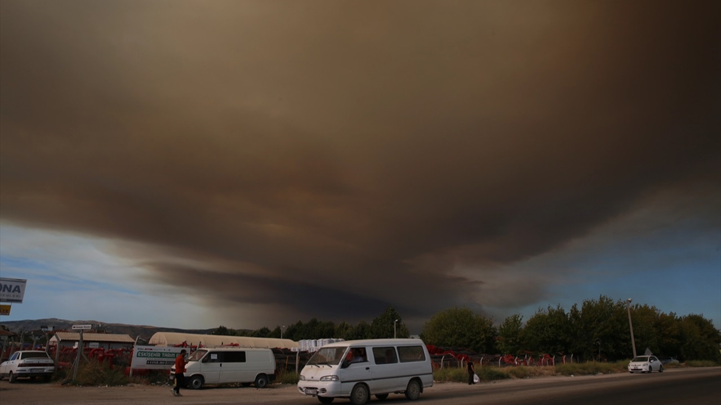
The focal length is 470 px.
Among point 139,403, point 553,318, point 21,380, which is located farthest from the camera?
point 553,318

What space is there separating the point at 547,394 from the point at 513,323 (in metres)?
61.3

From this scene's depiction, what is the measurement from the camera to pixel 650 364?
47.9m

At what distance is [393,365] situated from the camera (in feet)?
61.6

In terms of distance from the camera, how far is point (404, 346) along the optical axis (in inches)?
768

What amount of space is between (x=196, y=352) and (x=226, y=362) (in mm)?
1855

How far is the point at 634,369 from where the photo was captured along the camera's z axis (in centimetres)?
4834

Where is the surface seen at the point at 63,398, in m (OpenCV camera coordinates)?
(-11.55, 7.64, 18.41)

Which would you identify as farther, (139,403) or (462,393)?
(462,393)

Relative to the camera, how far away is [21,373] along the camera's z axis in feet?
84.7

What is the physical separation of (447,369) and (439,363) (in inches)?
303

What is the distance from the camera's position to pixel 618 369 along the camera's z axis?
54938mm

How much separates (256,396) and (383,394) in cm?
581

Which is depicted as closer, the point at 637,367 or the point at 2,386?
the point at 2,386

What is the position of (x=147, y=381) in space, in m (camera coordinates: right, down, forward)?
(-12.10, 10.15, 26.83)

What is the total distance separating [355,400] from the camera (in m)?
17.3

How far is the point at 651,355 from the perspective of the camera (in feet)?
162

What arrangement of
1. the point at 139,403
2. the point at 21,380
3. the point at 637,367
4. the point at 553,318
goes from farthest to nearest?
the point at 553,318
the point at 637,367
the point at 21,380
the point at 139,403

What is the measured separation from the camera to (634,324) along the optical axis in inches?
3093

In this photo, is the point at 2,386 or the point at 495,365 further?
the point at 495,365

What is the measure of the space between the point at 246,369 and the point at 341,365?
11.7 meters

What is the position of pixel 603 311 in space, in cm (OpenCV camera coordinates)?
(3847, 1734, 7481)

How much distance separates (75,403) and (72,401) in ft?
3.10
